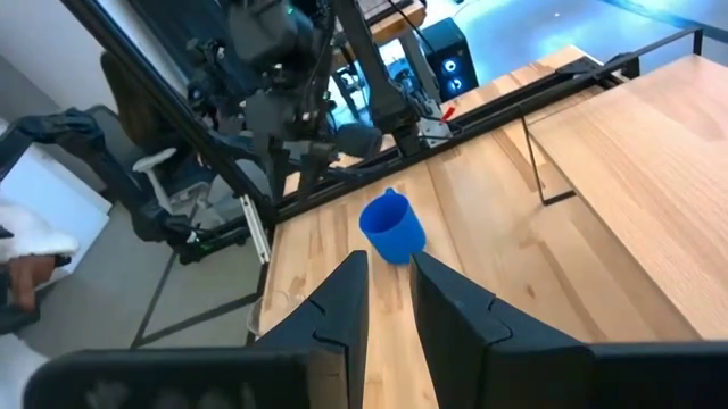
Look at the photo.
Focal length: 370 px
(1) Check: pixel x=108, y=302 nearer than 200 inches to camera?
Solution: Yes
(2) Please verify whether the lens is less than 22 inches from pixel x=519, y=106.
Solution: No
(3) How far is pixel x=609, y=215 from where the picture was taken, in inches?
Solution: 13.1 inches
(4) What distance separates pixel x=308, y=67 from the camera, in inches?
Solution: 15.3 inches
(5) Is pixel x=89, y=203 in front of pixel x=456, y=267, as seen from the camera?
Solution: No
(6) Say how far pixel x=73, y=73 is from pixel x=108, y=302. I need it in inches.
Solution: 82.4 inches
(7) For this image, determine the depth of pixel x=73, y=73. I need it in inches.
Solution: 128.7 inches
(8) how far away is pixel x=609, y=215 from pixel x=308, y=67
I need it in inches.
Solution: 12.8 inches
